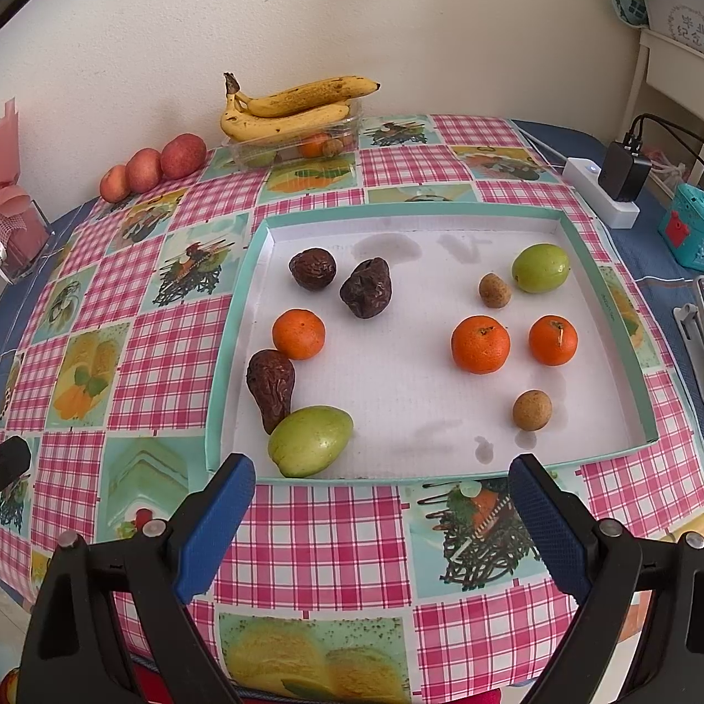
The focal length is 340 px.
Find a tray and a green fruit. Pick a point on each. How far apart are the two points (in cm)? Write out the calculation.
Tray: at (428, 419), depth: about 21.5 cm
Green fruit: at (308, 439), depth: about 18.0 cm
Difference in the image plane: about 7.0 cm
Depth difference = 21.5 - 18.0 = 3.5 cm
Total distance = sqrt(difference in the image plane^2 + depth difference^2) = sqrt(7.0^2 + 3.5^2) = 7.8 cm
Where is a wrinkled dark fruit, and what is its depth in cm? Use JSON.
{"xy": [271, 372], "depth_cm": 20.5}
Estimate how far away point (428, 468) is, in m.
0.200
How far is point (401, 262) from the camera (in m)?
0.281
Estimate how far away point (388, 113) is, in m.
0.452
